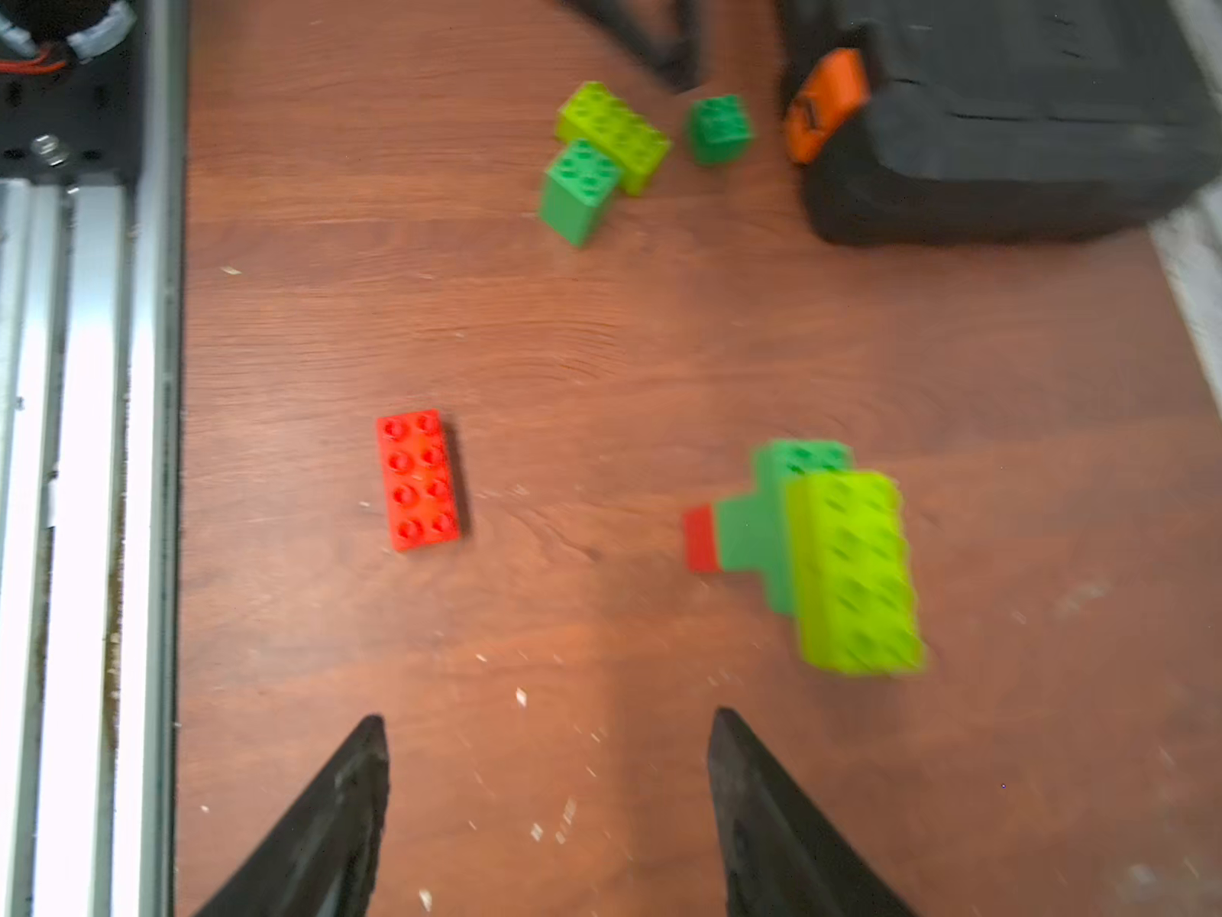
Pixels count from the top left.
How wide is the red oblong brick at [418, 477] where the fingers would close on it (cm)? Something like 3.4 centimetres.
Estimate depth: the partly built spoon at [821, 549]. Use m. Close to 0.181 metres.
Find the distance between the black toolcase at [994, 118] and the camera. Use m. Depth: 0.295 metres.
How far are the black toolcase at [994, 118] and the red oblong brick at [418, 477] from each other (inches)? Estimated: 14.8 inches.
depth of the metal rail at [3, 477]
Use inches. It's 9.4 inches away.
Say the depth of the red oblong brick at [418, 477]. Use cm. Close to 25.3 centimetres.
